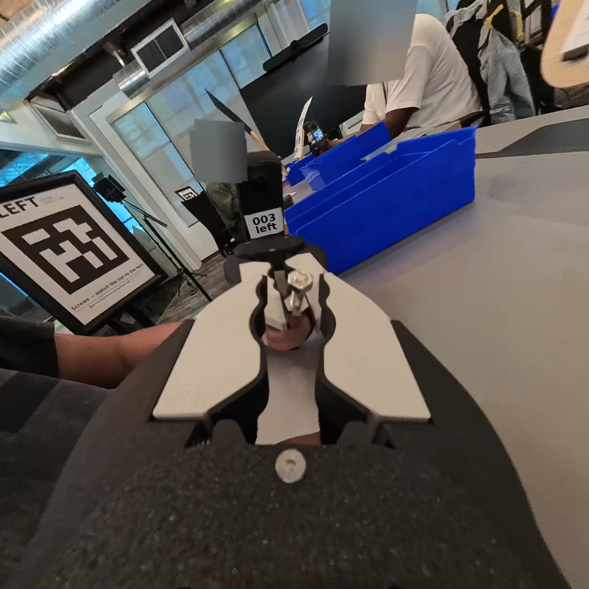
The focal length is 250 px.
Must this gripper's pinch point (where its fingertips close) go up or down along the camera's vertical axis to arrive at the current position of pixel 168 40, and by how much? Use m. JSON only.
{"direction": "up", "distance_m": 3.314}

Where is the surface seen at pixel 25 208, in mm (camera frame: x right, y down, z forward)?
(-534, -171, 490)

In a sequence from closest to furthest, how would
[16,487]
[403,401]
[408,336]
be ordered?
[403,401] < [408,336] < [16,487]

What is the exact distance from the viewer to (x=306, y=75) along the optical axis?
3261 mm

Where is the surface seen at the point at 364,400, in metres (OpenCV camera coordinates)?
(0.019, 0.028, 0.066)

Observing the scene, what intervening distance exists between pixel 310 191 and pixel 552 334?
3.446 feet

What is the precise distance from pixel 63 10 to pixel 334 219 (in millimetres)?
3605

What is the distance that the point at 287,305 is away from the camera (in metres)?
0.158

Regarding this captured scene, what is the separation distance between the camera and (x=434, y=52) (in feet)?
3.191

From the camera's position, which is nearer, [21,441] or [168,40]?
[21,441]

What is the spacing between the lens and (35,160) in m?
3.282

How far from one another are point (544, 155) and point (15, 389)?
2.443 feet

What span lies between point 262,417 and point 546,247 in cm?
33.4

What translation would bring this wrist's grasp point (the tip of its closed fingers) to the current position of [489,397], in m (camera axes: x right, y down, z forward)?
(0.135, 0.080, 0.027)

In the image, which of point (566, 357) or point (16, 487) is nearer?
point (566, 357)

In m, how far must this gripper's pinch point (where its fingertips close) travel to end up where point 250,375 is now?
0.080

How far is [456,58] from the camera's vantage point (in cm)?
101.6

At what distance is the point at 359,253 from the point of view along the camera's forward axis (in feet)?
1.309

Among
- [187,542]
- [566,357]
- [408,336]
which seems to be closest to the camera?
[187,542]

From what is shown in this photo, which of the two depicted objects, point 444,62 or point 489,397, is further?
point 444,62

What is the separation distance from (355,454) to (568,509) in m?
0.153

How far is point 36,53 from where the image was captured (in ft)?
7.521

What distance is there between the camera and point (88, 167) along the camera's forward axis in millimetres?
4038

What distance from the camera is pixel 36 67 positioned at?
240.2cm

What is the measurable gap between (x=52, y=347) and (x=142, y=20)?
5047 millimetres

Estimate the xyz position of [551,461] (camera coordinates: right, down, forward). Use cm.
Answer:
(13.8, 9.0, 13.3)

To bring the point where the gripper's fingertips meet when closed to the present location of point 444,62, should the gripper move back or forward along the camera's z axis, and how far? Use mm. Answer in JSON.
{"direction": "forward", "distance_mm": 859}
